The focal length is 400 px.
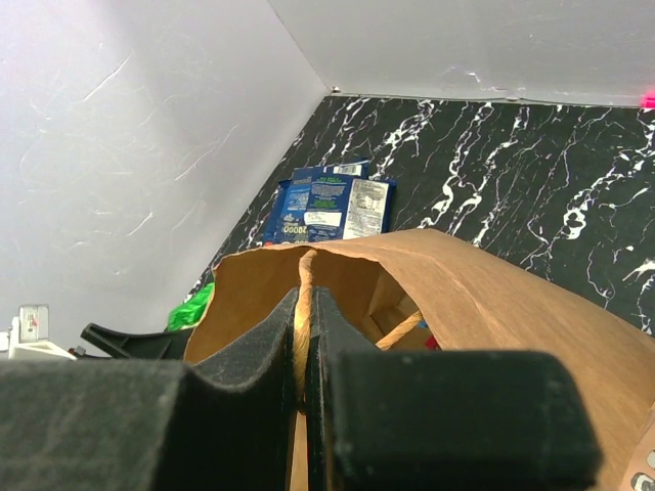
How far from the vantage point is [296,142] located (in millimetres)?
845

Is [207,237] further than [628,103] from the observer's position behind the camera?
Yes

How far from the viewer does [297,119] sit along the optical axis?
862 mm

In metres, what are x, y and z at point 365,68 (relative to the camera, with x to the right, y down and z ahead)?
(0.072, -0.348, 0.769)

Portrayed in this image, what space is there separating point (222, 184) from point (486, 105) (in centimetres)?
49.8

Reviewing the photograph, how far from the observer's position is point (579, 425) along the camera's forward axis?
0.031 metres

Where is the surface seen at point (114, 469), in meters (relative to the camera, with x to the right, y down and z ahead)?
(-0.015, 0.016, 0.028)

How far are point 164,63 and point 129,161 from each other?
17.1cm

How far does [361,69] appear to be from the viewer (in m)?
0.778

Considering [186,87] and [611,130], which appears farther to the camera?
[186,87]

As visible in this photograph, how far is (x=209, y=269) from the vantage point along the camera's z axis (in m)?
0.794

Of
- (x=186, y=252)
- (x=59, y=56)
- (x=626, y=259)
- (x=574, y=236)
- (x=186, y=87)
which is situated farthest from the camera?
(x=186, y=252)

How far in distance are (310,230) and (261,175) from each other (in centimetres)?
29.4

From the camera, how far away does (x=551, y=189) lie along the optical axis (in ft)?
1.654

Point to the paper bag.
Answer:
(461, 286)

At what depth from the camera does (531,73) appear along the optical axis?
22.47 inches

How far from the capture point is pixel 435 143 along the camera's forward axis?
64.4 cm

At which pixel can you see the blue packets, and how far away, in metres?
[328, 205], 0.611 metres

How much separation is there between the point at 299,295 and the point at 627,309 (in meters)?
0.412
